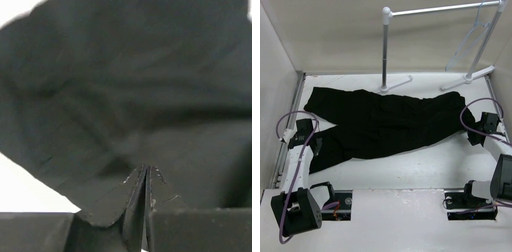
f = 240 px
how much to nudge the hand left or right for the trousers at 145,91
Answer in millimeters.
5 mm left.
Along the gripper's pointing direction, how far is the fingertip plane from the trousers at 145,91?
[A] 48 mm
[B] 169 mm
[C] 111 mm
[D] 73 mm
[D]
